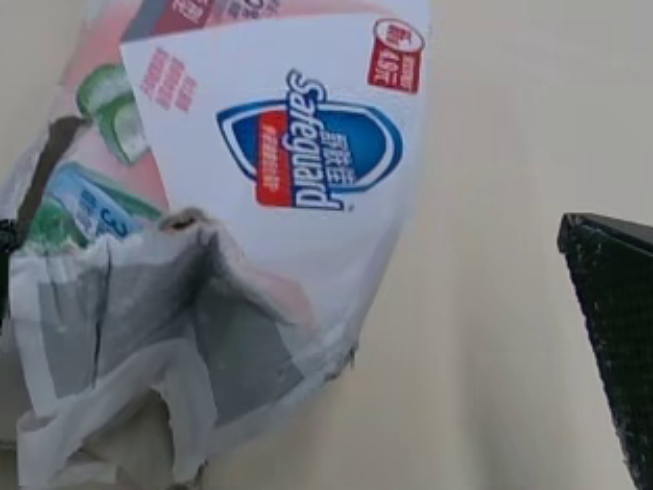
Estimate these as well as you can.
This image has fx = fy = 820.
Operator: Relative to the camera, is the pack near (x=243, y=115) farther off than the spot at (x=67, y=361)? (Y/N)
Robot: Y
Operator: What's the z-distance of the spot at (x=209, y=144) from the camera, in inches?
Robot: 4.8 inches
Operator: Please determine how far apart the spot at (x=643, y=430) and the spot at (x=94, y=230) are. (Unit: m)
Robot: 0.067 meters
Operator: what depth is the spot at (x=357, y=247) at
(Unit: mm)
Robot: 119 millimeters
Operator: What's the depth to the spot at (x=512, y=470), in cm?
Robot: 14.0 centimeters
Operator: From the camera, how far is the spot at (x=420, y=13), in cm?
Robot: 15.7 centimeters
